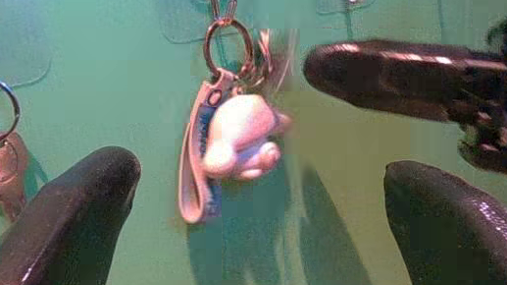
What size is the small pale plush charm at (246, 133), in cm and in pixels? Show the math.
Physical size ≈ 3.8 cm
Edge pixels: (233, 177), (259, 95)
Apparent size = sqrt((259 - 233)^2 + (177 - 95)^2) = 86 px
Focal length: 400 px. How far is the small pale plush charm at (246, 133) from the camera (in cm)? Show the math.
Depth = focal length * physical size / apparent size = 400 * 3.8 / 86 = 17.7 cm
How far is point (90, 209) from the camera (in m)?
0.074
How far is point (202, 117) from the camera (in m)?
0.174
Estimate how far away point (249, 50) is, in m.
0.189
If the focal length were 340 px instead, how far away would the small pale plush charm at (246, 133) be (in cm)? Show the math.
Depth = focal length * physical size / apparent size = 340 * 3.8 / 86 = 15.0 cm
